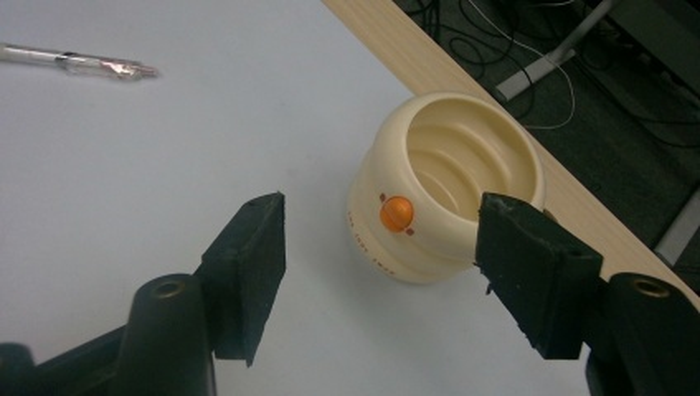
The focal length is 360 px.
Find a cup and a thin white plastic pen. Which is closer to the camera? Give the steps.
Cup: at (451, 152), depth ~ 24.2 cm
Thin white plastic pen: at (127, 70), depth ~ 27.6 cm
Compare the depths: 24.2 < 27.6
Closer to the camera: cup
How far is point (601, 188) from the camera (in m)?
1.225
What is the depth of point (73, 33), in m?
0.280
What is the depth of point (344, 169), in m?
0.288
